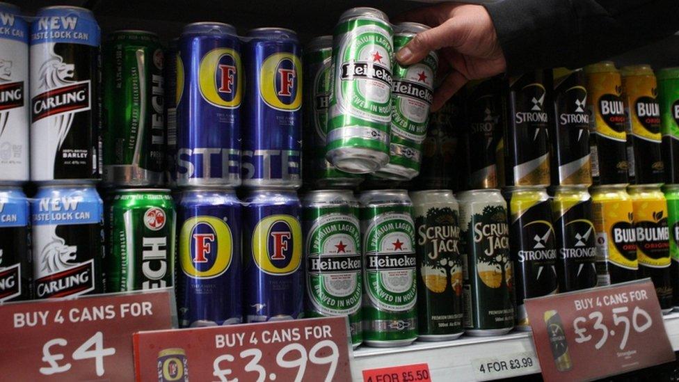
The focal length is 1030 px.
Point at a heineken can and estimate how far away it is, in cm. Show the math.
Position in the image: (360, 91)
Endpoints: (356, 172), (364, 8)
Apparent size = √((364 - 356)² + (172 - 8)²) = 164 px
Physical size ≈ 16.7 cm
Distance = focal length · physical size / apparent size = 1030 · 16.7 / 164 = 104.9 cm
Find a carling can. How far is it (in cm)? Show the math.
Position in the image: (64, 95)
Endpoints: (64, 6), (64, 180)
Apparent size = 180 - 6 = 174 px
Physical size ≈ 16.7 cm
Distance = focal length · physical size / apparent size = 1030 · 16.7 / 174 = 98.9 cm
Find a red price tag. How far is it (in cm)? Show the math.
Position in the image: (248, 353)
Endpoints: (136, 357), (348, 348)
Apparent size = √((348 - 136)² + (357 - 348)²) = 212 px
Physical size ≈ 20.2 cm
Distance = focal length · physical size / apparent size = 1030 · 20.2 / 212 = 98.1 cm
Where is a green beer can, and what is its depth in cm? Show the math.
Position in the image: (133, 110)
Endpoints: (133, 30), (134, 185)
Apparent size = √((134 - 133)² + (185 - 30)²) = 155 px
Physical size ≈ 15.9 cm
Distance = focal length · physical size / apparent size = 1030 · 15.9 / 155 = 105.7 cm
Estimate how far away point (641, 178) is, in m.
1.32
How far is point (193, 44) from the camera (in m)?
1.05
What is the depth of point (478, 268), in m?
1.16
